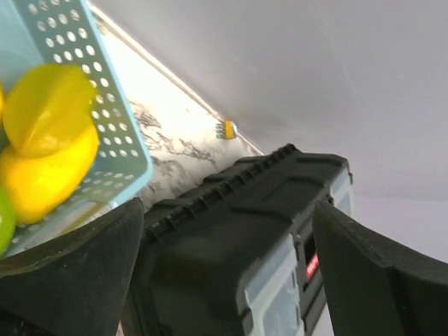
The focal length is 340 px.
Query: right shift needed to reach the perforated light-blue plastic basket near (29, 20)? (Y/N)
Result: N
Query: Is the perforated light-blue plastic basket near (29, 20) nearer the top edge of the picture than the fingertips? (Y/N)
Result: Y
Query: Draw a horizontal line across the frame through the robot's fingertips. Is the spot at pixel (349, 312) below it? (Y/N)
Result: Y
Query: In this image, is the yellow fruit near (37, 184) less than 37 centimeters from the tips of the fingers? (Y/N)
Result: Y
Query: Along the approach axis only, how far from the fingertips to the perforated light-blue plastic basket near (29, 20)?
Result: 21.1 centimeters
